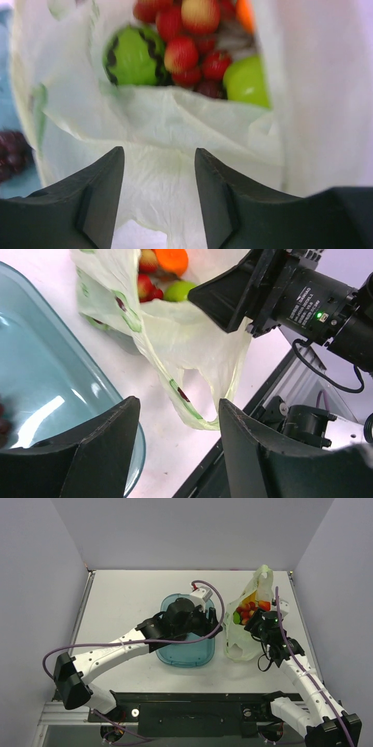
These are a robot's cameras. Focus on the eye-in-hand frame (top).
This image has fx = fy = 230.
Operator: sideways offset the green apple at (248,80) vs gripper
Measure in meters. No need to be exact. Tell me briefly.
Robot: Roughly 0.08 metres to the right for the green apple at (248,80).
Operator: Along the gripper's forward direction, how far do the fingertips have left to the green apple at (248,80) in meters? No need to be exact. Tell me briefly.
Robot: 0.08 metres or so.
